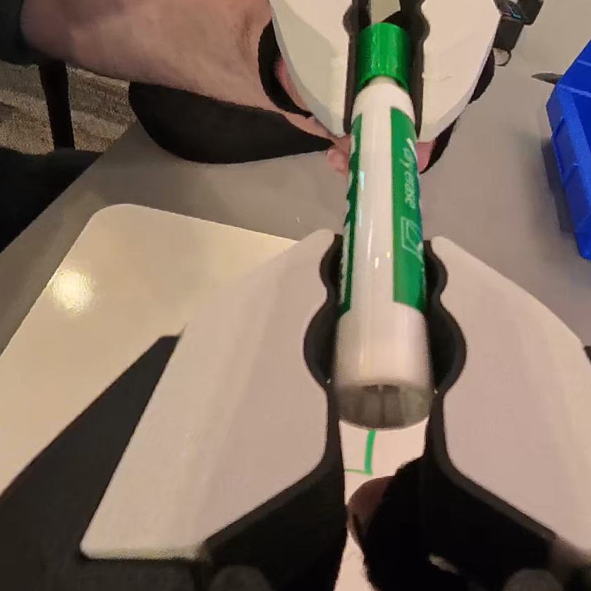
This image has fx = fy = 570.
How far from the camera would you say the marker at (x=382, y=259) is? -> 10.6 cm from the camera.
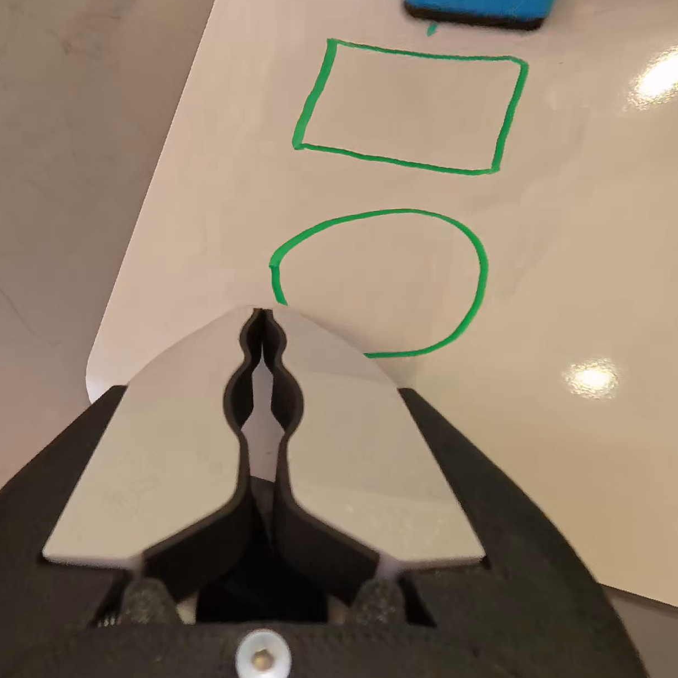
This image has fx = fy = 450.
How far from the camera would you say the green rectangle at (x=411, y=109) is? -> 16.5 cm from the camera.
